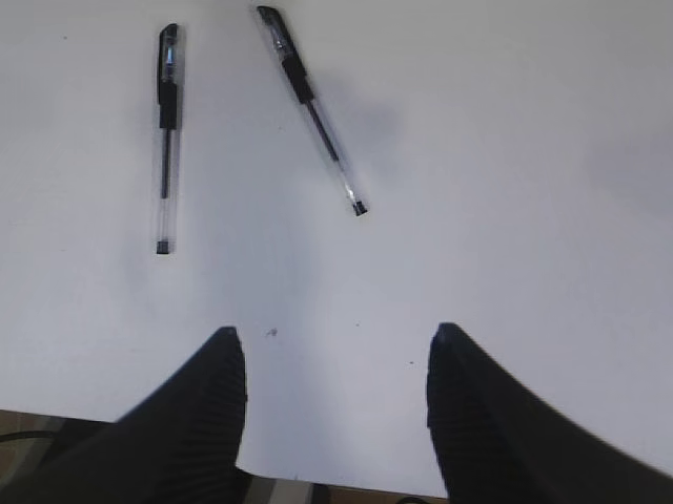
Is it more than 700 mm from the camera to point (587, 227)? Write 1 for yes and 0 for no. 0
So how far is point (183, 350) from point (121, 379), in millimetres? 46
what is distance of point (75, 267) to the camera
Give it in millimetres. 347
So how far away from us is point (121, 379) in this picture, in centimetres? 34.9
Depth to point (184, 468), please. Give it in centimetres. 7.7
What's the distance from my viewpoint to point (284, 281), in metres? 0.347
